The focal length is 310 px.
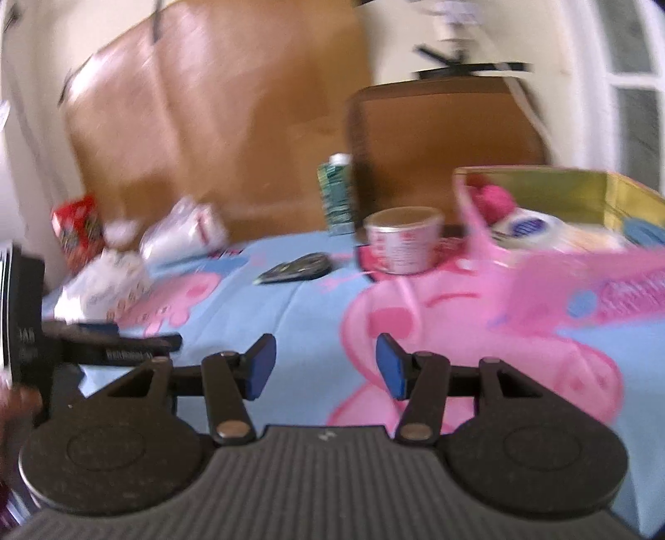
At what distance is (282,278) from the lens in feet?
1.192

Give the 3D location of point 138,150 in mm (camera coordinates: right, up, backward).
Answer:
(-420, 260, -573)

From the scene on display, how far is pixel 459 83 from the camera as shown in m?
0.427

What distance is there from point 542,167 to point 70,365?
2.028ft

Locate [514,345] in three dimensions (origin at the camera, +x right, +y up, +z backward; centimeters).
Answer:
(13.8, -5.9, -19.0)

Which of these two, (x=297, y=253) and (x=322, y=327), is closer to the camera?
(x=322, y=327)

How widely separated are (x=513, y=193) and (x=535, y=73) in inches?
10.58

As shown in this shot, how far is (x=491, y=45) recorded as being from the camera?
1.298 feet

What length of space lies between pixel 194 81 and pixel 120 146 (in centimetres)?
25.1

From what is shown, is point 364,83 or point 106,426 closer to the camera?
point 106,426

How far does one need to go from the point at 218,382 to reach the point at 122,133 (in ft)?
2.410

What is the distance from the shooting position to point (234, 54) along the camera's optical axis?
1.500ft

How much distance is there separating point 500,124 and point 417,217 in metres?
0.301

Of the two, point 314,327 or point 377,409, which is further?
point 314,327

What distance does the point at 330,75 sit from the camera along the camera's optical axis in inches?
18.12

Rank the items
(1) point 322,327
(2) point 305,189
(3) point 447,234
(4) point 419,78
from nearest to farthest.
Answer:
(1) point 322,327 < (3) point 447,234 < (4) point 419,78 < (2) point 305,189

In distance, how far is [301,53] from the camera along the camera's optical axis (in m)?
0.443

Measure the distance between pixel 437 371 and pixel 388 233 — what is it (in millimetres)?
242

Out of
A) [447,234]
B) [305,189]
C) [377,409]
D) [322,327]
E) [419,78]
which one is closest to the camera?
[377,409]

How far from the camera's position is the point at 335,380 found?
0.204 meters

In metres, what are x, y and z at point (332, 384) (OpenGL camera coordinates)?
(0.005, -0.081, -0.202)

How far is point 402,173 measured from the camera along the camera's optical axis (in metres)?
0.504

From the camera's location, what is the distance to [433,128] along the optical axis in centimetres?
46.1
